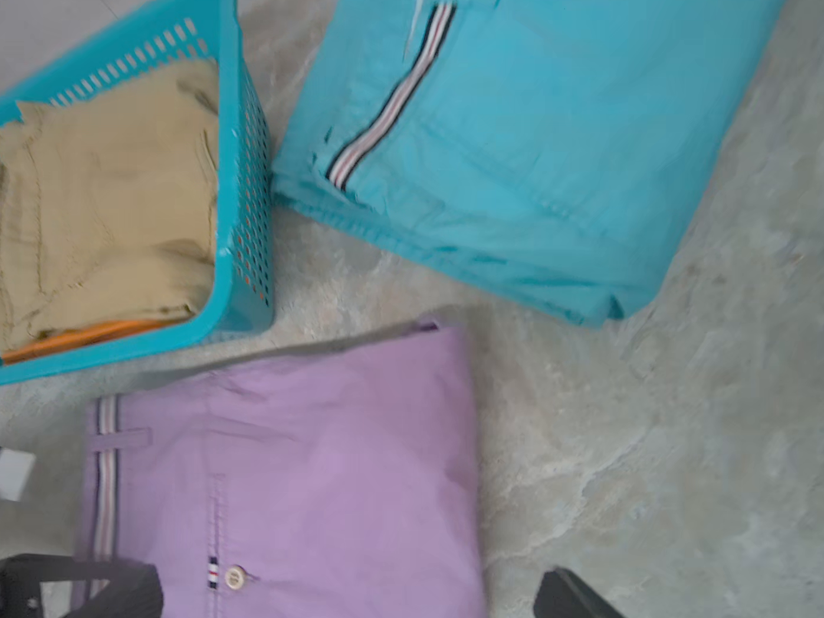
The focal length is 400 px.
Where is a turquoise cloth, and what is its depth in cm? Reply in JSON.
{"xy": [535, 177], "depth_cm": 23.3}
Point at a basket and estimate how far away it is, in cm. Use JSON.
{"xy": [184, 25], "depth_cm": 31.3}
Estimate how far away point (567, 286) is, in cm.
22.4
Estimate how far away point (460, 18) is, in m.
0.274
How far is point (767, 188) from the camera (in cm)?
22.0
